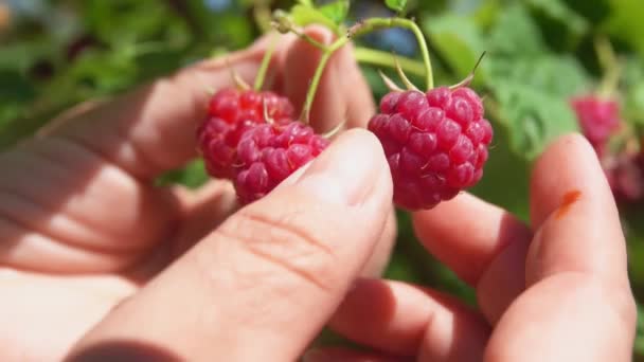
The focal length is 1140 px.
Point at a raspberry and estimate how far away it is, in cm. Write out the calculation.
Position in the image: (432, 143)
Edge pixels: (422, 207), (442, 87)
Apparent size = √((442 - 422)² + (207 - 87)²) = 122 px
Real size ≈ 1.9 cm
Distance = focal length · real size / apparent size = 1140 · 1.9 / 122 = 17.8 cm
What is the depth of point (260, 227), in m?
0.16
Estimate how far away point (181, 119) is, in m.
0.24
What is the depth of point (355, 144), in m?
0.17
